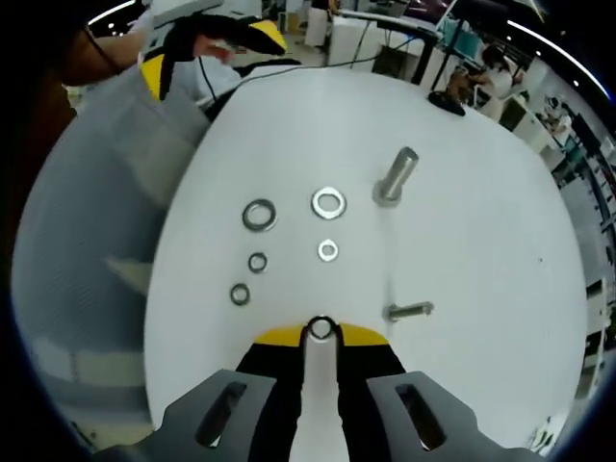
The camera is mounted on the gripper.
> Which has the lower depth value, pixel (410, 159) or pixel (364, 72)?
Pixel (410, 159)
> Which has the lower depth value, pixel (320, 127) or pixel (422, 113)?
Pixel (320, 127)
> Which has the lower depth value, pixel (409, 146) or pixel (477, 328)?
Pixel (477, 328)
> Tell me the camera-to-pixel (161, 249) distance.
17.0 centimetres
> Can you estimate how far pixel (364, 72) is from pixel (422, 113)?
19.3 centimetres
